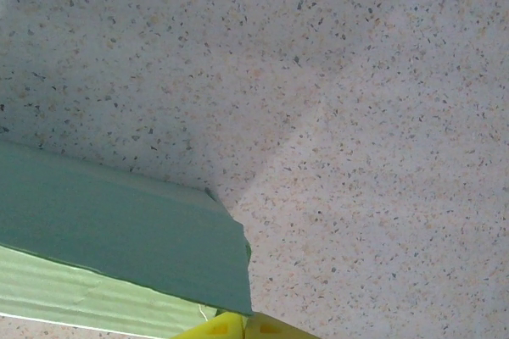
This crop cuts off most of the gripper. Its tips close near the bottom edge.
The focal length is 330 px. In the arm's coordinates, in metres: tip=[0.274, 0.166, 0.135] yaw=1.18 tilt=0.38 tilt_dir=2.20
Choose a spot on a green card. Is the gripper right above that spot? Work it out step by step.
Green card: pixel (78, 243)
Where the gripper would land: (202, 235)
Offset right in the picture ≈ -0.041 m
Offset up in the picture ≈ 0.028 m, after correcting for the viewing angle (in raw pixels, the point is below the landing spot)
Picture right, in the arm's axes = (cos(yaw), sin(yaw)) = (cos(1.18), sin(1.18)) = (0.381, 0.925)
Picture up, in the arm's axes = (-sin(yaw), cos(yaw)) = (-0.925, 0.381)
Move = offset right · picture right + offset up · picture up = -0.041 · (0.381, 0.925) + 0.028 · (-0.925, 0.381) = (-0.042, -0.027) m
Target = tip + move = (0.274, 0.166) + (-0.042, -0.027) = (0.232, 0.139) m
Distance to move = √((-0.042)² + (-0.027)²) = 0.050 m
Lined up (within 0.02 m)? 0.050 ≥ 0.02, so no
